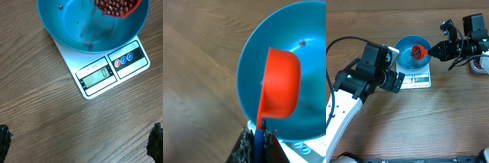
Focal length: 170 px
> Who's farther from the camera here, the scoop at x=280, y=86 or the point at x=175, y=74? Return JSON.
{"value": "point at x=175, y=74"}
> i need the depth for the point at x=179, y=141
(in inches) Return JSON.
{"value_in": 19.3}
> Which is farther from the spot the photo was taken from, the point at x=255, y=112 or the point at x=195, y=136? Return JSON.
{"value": "point at x=195, y=136"}
